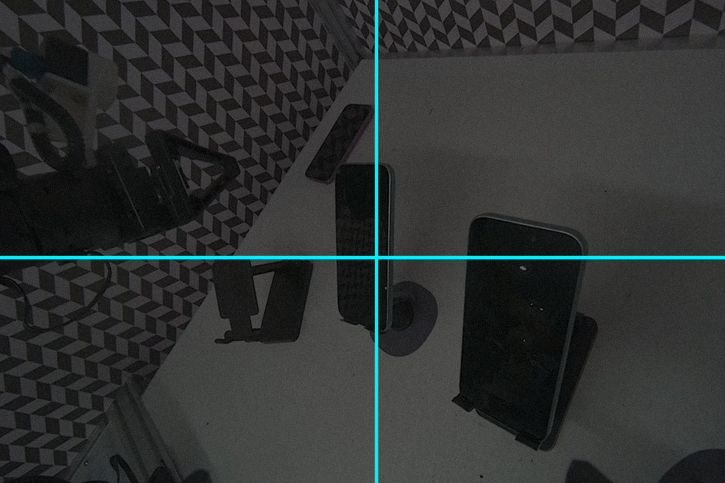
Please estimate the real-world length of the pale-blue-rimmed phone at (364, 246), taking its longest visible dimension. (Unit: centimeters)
Somewhere around 14.6 cm.
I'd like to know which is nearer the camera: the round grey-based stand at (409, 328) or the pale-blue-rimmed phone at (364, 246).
That would be the pale-blue-rimmed phone.
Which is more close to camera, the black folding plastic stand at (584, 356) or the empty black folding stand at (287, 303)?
That's the black folding plastic stand.
